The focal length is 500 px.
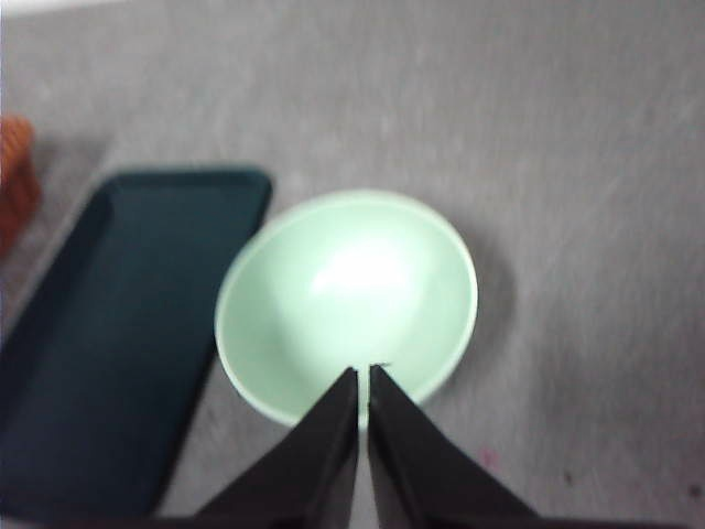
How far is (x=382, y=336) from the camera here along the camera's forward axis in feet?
0.955

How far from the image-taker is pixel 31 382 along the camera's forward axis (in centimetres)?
31.7

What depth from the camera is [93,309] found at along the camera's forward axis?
1.112ft

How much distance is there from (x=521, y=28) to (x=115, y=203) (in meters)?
0.355

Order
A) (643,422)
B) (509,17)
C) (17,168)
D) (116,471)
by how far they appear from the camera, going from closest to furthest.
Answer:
(643,422), (116,471), (17,168), (509,17)

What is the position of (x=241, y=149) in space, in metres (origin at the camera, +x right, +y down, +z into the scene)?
(-0.097, -0.091, 0.400)

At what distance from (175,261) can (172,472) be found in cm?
14.0

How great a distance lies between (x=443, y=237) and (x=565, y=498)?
0.445 ft

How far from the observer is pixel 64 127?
18.55 inches

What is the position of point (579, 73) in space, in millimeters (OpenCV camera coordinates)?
(159, -139, 366)

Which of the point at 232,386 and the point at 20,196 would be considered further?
the point at 20,196

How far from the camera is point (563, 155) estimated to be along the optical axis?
1.082 ft

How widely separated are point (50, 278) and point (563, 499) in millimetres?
357

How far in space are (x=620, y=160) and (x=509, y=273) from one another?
109 mm

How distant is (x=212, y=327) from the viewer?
31.1cm

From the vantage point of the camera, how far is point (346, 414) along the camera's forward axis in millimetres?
98

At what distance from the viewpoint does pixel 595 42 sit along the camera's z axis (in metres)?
0.380

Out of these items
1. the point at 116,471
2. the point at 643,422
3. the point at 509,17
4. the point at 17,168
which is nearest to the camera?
the point at 643,422

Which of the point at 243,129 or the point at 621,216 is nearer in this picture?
the point at 621,216

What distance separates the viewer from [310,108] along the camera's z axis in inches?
16.11

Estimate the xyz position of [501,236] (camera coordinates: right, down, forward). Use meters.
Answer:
(0.086, -0.017, 0.308)

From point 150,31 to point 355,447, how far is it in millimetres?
564

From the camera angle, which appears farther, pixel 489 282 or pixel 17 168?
pixel 17 168
